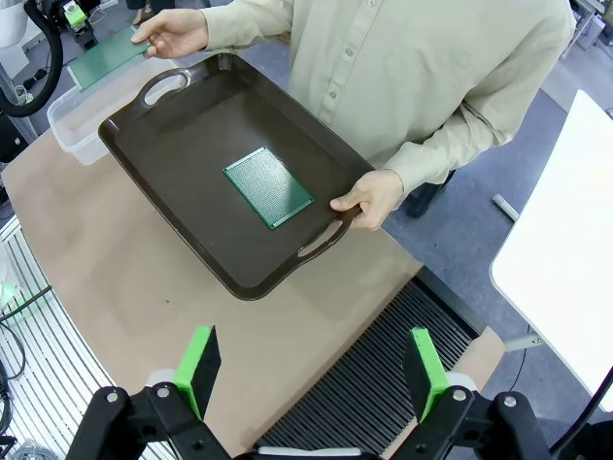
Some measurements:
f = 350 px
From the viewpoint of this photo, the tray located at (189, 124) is 56 centimetres away.
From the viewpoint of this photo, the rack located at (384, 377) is 58 centimetres away.
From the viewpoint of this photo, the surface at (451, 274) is 164 centimetres away.
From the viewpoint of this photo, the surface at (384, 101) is 56 centimetres away.
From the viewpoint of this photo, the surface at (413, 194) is 167 centimetres away.
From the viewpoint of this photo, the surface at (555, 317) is 66 centimetres away.
